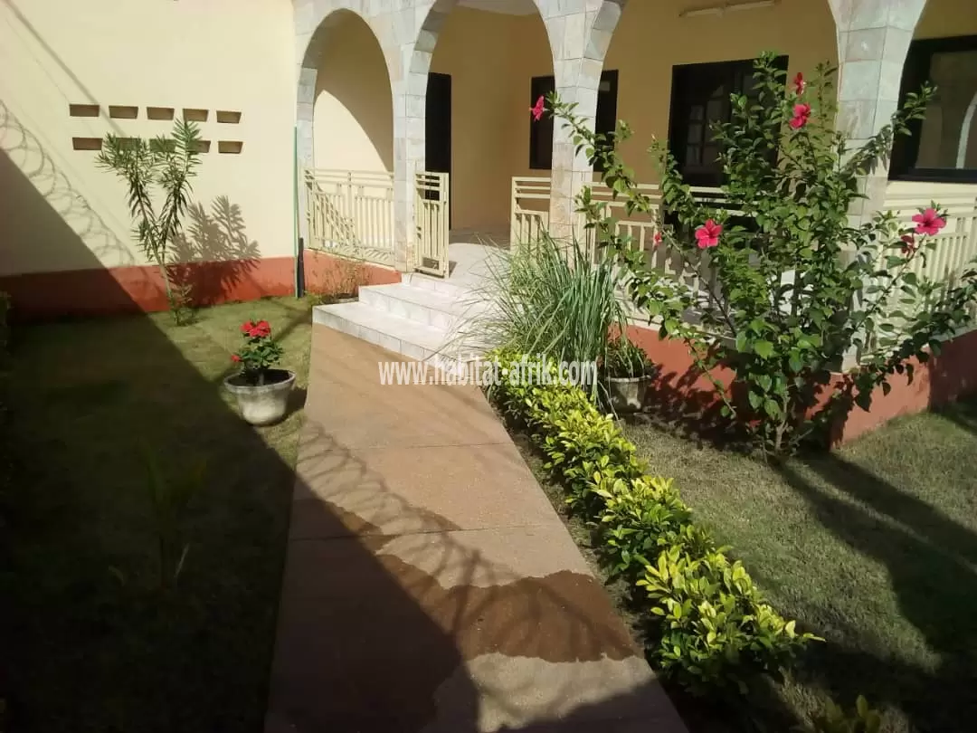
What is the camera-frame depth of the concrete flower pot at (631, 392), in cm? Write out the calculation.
Opposite edges: (608, 382), (649, 382)
True span across the line of sight ≈ 27.1 cm
Span in pixels = 649 − 608 = 41 px
Focal length ≈ 750 px
Depth = focal length × true span / span in pixels = 750 × 27.1 / 41 = 495.7 cm
